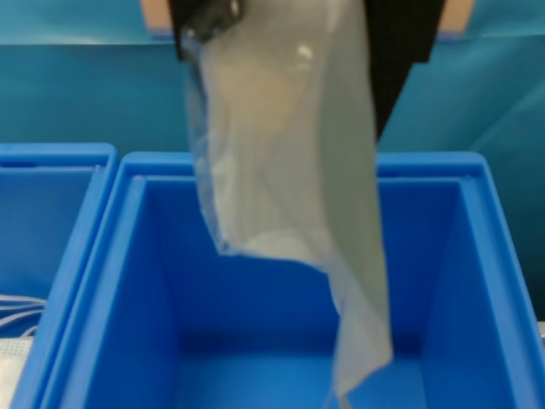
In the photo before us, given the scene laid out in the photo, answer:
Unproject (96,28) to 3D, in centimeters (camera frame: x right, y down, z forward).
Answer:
(-10.6, -10.6, 35.5)

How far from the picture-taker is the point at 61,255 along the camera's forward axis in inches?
11.00

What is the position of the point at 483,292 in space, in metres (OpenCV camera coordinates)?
(0.073, 0.030, 0.203)

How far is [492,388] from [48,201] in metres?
0.19

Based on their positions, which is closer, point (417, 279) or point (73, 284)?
point (73, 284)

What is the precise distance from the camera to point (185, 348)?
31.5 centimetres

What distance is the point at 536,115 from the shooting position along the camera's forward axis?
39.1 centimetres

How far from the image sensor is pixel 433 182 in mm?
232

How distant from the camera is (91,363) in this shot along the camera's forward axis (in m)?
0.18

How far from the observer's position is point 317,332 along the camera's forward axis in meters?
0.32

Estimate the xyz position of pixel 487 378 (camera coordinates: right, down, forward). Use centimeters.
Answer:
(7.3, 5.9, 19.9)

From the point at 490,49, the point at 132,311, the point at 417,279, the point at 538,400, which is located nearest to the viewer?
the point at 538,400

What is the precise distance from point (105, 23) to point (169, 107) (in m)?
0.07

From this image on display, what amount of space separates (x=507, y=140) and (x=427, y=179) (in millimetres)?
202

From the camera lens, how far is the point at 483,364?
20.4cm

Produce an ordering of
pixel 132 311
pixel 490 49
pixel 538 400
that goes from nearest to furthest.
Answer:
pixel 538 400, pixel 132 311, pixel 490 49

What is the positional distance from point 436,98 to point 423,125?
21 millimetres

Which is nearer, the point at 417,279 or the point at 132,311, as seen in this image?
the point at 132,311

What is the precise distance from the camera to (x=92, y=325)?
0.19 m

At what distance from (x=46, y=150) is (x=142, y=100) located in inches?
6.21

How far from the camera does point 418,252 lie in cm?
26.2

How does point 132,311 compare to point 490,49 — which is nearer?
point 132,311

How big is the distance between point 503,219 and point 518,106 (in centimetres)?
20.1
